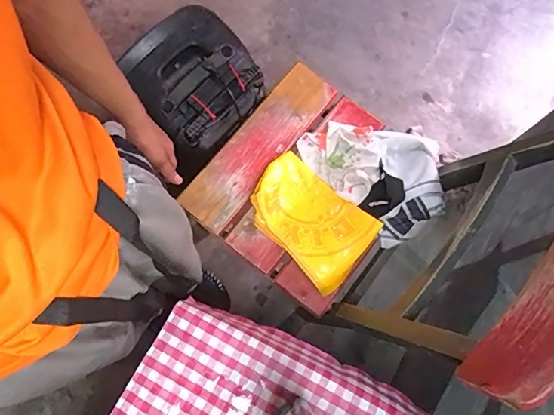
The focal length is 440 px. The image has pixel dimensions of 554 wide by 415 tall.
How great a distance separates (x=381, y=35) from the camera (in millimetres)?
1454

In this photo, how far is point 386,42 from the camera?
144.8 centimetres

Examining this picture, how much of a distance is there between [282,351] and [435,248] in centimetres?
79.6

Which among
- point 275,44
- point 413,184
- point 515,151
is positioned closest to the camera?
point 515,151

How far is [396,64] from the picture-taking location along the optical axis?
4.780 feet

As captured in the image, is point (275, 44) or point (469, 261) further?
point (275, 44)

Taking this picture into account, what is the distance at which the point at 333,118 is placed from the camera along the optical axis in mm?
943

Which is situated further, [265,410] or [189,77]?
[189,77]

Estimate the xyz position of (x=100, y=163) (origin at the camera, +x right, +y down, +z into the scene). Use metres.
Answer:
(-0.163, -0.041, 0.411)

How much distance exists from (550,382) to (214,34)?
832 millimetres

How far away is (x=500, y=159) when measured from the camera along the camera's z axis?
72.3cm

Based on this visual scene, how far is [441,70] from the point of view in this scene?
142.3 cm

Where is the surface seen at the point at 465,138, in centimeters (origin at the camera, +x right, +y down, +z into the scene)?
(57.4, -21.1, 135.6)

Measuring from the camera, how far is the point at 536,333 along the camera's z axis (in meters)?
0.441

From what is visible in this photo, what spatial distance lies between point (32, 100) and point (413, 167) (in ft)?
2.324

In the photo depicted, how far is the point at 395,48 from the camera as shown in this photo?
56.56 inches

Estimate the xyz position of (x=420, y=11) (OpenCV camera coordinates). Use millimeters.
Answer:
(471, -642, 1458)

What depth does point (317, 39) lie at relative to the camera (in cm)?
146.5

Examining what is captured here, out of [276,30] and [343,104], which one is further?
[276,30]

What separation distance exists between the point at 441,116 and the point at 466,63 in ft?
0.693

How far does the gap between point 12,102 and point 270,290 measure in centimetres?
100.8

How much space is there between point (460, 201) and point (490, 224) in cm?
29.1

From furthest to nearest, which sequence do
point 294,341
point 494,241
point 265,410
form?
1. point 494,241
2. point 294,341
3. point 265,410
